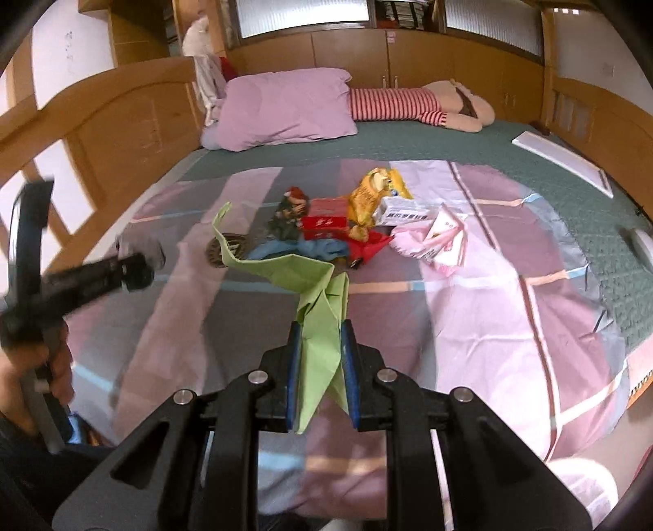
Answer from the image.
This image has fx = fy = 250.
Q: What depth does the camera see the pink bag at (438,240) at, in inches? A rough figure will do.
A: Approx. 10 inches
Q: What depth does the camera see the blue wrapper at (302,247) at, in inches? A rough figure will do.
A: Approx. 13 inches
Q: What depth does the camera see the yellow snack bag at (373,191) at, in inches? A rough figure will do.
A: Approx. 15 inches
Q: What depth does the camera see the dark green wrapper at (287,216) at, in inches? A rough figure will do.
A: Approx. 14 inches
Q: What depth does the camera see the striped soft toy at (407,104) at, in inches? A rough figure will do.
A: Approx. 32 inches
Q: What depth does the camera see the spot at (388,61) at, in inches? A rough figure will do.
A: Approx. 37 inches
